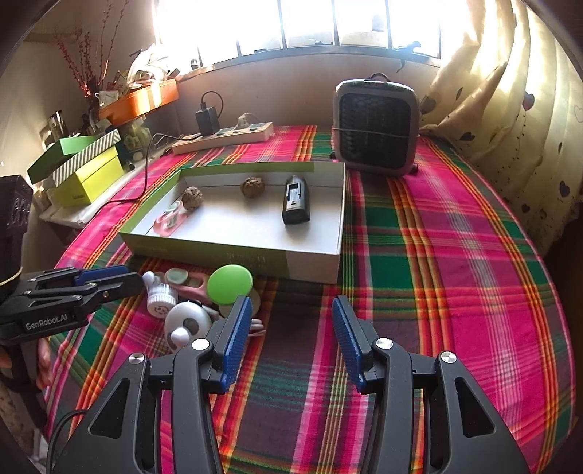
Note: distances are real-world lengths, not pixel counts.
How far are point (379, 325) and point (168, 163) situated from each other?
0.522 meters

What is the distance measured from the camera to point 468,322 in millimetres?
128

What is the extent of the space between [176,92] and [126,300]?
0.664 meters

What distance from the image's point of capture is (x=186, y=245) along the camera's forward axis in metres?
0.179

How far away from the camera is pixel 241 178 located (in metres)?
0.287

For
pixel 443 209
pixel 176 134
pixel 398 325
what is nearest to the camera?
pixel 398 325

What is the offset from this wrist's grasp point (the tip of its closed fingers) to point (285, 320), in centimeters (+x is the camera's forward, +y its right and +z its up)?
(2.7, -0.4, -1.8)

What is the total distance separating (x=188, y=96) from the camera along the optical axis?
0.555 metres

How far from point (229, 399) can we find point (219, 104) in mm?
712

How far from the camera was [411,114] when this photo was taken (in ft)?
0.686

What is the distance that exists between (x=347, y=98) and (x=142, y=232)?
309 mm

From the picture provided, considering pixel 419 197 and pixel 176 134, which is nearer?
pixel 419 197

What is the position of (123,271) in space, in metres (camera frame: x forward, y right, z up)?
(0.170, -0.159, -0.026)

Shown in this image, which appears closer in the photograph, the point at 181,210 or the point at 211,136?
the point at 181,210

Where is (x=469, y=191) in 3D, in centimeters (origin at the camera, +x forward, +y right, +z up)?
(25.4, 27.5, 8.2)

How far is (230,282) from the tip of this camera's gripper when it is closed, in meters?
0.047

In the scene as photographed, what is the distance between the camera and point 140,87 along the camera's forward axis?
15.31 inches

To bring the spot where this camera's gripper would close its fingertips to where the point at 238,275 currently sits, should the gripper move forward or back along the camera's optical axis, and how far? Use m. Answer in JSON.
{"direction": "forward", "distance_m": 0.022}

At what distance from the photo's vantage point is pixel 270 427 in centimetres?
10.2

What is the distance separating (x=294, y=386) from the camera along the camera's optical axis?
0.121 meters

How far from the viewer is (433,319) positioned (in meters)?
0.138

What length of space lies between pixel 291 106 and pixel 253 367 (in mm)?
608

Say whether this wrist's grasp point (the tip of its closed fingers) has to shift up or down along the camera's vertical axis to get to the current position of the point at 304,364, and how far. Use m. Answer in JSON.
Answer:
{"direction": "down", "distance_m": 0.041}

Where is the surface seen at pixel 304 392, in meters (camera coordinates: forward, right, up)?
(0.118, 0.009, -0.092)

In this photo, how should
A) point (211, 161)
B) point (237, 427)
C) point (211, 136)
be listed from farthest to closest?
point (211, 136)
point (211, 161)
point (237, 427)

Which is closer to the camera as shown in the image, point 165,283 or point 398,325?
point 398,325

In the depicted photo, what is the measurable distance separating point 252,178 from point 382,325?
212mm
